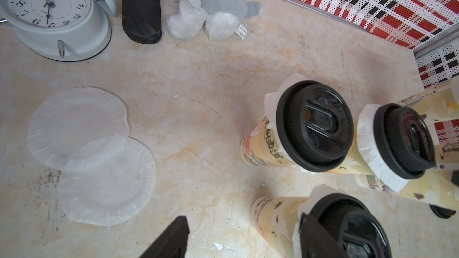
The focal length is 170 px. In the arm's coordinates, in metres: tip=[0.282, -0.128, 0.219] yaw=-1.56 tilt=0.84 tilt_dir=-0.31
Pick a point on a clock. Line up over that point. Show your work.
Clock: pixel (48, 5)
Going straight down, the gripper lands at: (201, 199)
Gap right in the image ≈ -0.233 m
Gap up in the image ≈ 0.246 m
Image right, in the arm's axes = (cos(yaw), sin(yaw)) = (cos(-1.56), sin(-1.56)) = (0.011, -1.000)
Image up, in the arm's axes = (-sin(yaw), cos(yaw)) = (1.000, 0.011)
Move = gap right * image right + gap up * image up = -0.233 * (0.011, -1.000) + 0.246 * (1.000, 0.011) = (0.243, 0.236) m
Target = tip + move = (0.282, -0.128) + (0.243, 0.236) = (0.525, 0.108) m
Length of the move = sqrt(0.243^2 + 0.236^2) = 0.339 m
Lined up already (within 0.02 m)? 0.339 >= 0.02, so no
